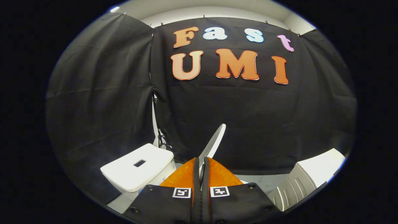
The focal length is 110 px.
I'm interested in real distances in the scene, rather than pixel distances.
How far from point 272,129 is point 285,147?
33.5cm

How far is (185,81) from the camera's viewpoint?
1.049 m

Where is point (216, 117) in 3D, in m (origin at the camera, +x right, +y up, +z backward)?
(0.161, -0.059, -1.019)

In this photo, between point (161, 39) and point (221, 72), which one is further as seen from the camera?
point (161, 39)

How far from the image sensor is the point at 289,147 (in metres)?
0.813

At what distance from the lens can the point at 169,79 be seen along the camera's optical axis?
1.131 metres

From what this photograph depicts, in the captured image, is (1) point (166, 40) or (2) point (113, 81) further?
(1) point (166, 40)

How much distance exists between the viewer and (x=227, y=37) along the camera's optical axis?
819mm

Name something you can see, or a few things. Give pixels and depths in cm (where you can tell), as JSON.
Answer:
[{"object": "raised toilet lid", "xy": [213, 142]}, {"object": "white tank", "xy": [136, 170], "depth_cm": 31.4}]

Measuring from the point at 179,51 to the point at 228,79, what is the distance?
2.144 feet

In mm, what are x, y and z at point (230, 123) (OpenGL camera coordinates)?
(297, -122, -984)

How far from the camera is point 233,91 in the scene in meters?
0.911

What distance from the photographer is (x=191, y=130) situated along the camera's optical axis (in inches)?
45.90

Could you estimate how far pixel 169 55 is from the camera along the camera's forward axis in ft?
3.479

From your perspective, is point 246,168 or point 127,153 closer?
point 127,153

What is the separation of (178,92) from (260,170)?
1.459 m

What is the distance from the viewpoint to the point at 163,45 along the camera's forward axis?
107.5 cm

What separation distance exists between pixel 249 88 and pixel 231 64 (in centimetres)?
28.4
